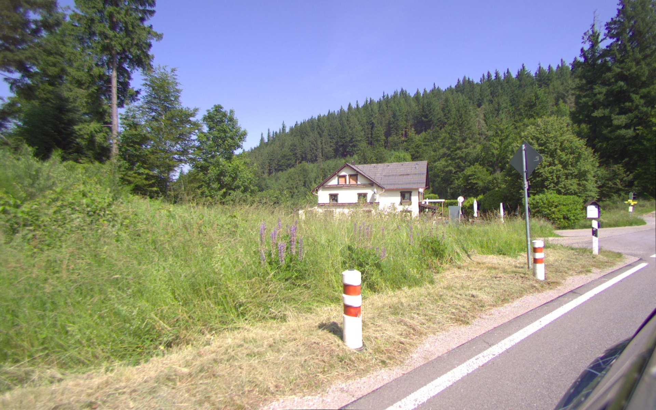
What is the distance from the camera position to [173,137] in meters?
26.0

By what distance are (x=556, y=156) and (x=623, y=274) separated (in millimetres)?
37969

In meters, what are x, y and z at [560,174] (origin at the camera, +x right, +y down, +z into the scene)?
(26.89, -2.88, 38.45)

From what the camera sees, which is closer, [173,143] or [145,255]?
[145,255]

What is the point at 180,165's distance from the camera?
26374mm

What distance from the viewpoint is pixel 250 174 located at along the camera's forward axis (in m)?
34.0

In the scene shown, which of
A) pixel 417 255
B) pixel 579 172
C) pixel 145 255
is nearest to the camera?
pixel 145 255

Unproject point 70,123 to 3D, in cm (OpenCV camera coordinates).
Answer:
(-2337, -693, 3131)

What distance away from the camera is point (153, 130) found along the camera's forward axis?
2535 cm

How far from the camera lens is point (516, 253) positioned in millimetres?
9184

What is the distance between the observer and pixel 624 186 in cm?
4322

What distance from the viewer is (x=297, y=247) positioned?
603 centimetres

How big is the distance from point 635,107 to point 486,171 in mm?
21956

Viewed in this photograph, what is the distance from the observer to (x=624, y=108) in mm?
47982

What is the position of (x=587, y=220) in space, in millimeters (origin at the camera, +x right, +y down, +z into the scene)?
(25934, 1819, 33371)

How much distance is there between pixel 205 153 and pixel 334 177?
2198cm

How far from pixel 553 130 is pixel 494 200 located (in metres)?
10.3

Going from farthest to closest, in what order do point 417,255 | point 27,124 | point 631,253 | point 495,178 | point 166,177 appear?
point 495,178, point 27,124, point 166,177, point 631,253, point 417,255

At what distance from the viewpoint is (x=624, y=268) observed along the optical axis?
7811mm

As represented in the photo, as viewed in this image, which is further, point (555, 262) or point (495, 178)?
point (495, 178)

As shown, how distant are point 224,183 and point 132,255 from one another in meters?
28.5

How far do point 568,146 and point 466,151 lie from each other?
3413 centimetres

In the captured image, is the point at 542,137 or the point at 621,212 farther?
the point at 542,137
